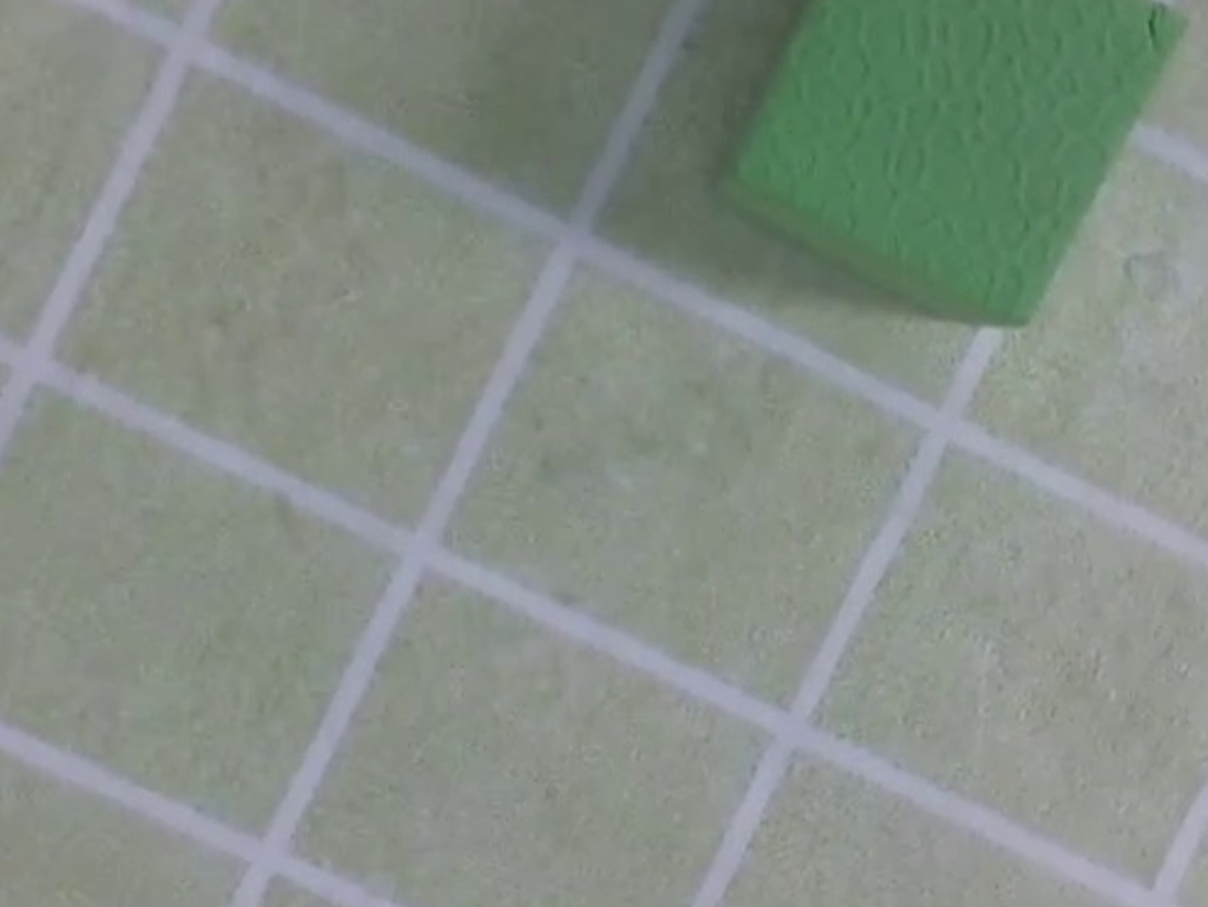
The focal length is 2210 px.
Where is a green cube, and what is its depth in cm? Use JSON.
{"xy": [954, 91], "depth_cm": 22.4}
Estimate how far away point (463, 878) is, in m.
0.263
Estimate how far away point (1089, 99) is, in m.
0.225
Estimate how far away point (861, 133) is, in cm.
22.4
